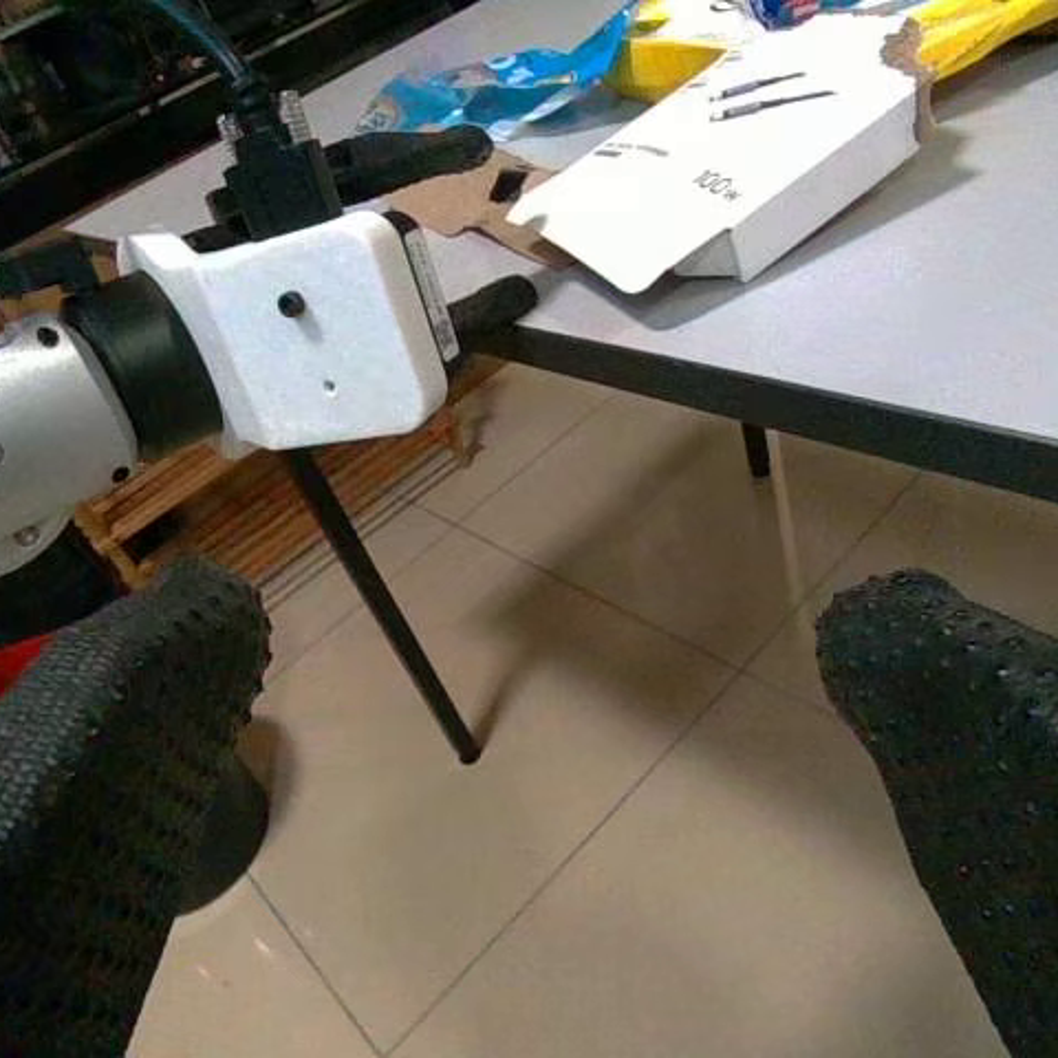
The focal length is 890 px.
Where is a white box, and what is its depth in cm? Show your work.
Location: (686, 192)
Opposite edges: (592, 268), (915, 45)
Span in pixels = √((915 − 592)² + (268 − 45)²) = 393 px
Real span ≈ 11.5 cm
Depth = focal length × real span ÷ span in pixels = 890 × 11.5 ÷ 393 = 26.0 cm
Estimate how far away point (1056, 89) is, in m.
0.280
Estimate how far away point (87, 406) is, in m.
0.206
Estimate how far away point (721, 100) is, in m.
0.292
